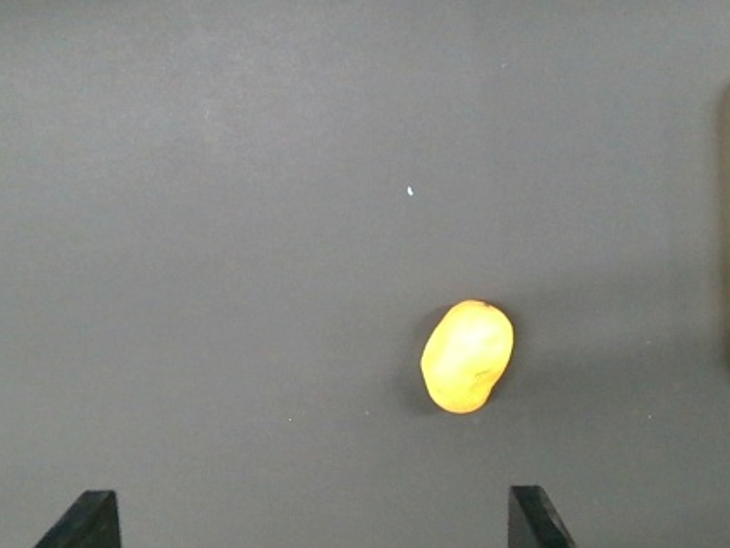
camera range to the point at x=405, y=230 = 0.55m
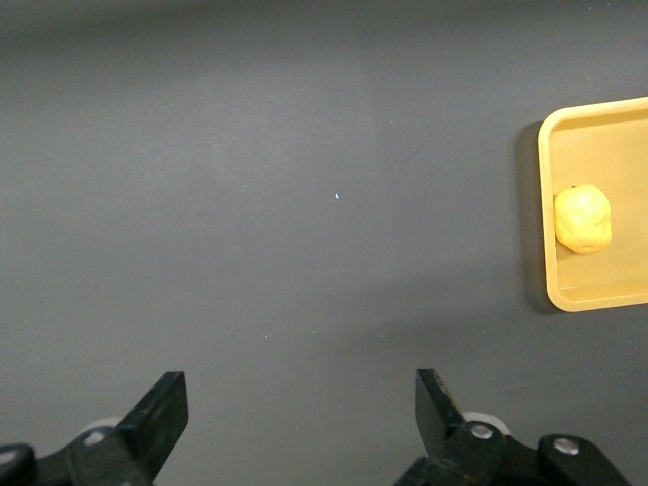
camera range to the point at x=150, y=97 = 0.52m
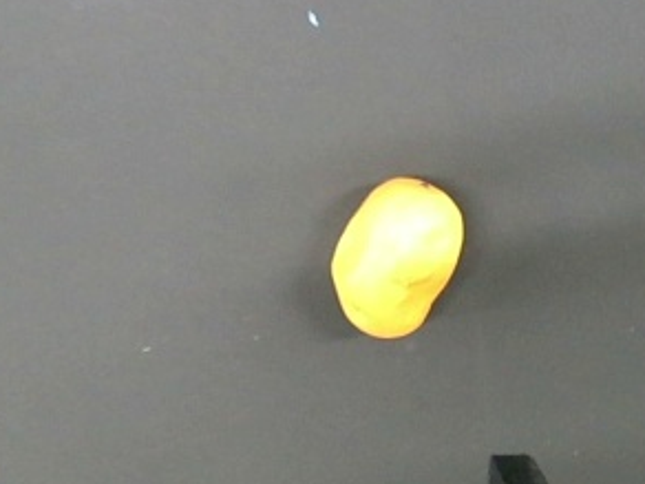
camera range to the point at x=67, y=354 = 0.51m
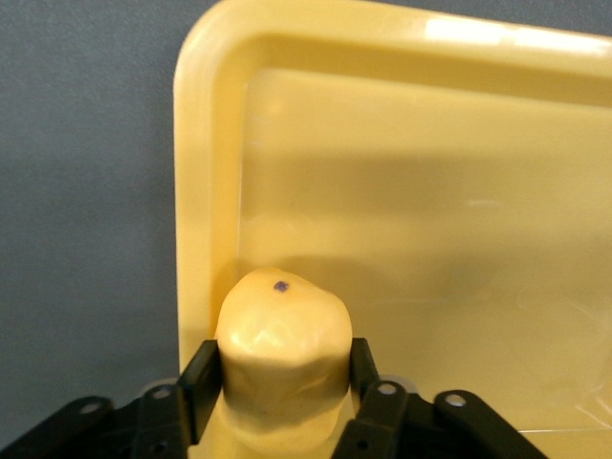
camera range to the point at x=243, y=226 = 0.18m
